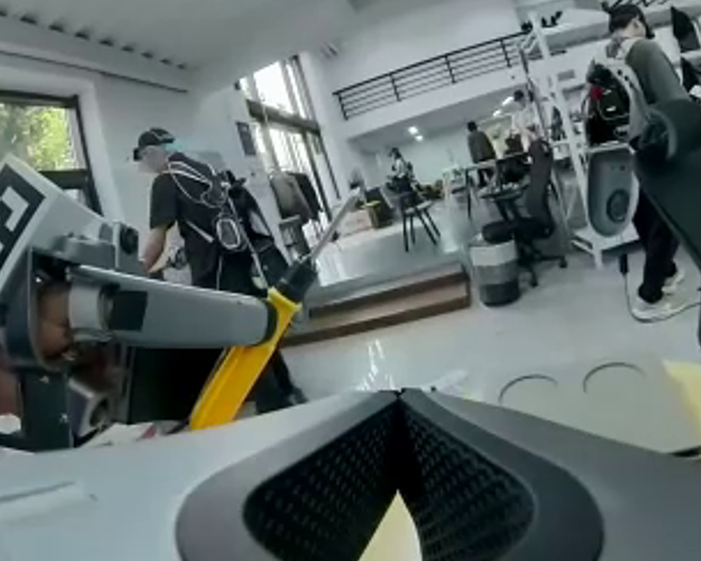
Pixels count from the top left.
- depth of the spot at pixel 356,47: 456 centimeters
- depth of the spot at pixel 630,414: 30 centimeters
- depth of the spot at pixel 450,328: 237 centimeters
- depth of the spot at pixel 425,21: 415 centimeters
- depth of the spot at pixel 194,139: 334 centimeters
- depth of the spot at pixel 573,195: 250 centimeters
